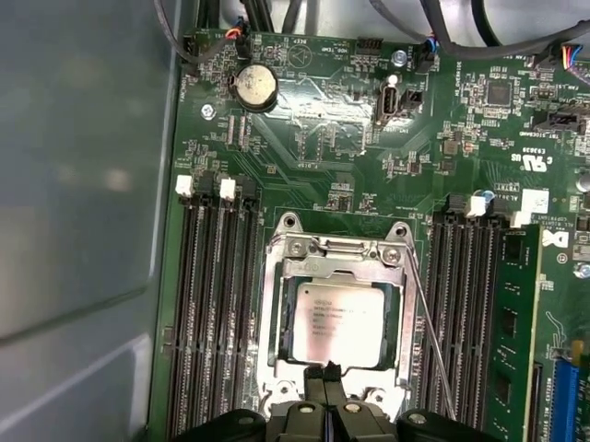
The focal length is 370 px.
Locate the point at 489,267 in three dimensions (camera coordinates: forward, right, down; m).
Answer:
(0.178, 0.096, 0.020)

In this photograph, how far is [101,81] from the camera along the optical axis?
0.12m

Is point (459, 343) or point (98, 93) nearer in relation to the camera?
point (98, 93)

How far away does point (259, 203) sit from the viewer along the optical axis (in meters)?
0.18

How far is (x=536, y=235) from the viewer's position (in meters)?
0.15

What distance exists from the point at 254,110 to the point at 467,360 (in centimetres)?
16.4

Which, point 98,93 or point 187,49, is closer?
point 98,93

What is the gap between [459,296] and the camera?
7.06 inches

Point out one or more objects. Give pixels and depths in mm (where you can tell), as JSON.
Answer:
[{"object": "thin wire locking lever", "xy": [436, 346]}, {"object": "coin battery", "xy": [254, 87], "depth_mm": 180}, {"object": "green memory stick", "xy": [512, 341], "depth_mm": 162}, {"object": "silvery cpu cover", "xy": [274, 303], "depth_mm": 182}, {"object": "green motherboard", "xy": [350, 156], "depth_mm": 185}]

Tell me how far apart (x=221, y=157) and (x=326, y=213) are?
6.1 centimetres

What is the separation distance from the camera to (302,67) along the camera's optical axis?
0.19 metres

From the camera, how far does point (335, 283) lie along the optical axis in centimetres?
17.7

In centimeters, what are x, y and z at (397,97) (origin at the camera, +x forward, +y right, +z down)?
(17.2, 4.9, -6.1)

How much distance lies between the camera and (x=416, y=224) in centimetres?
18.4

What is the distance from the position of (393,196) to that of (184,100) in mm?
117

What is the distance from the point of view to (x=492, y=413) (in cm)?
17.1

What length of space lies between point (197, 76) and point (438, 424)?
18.1cm
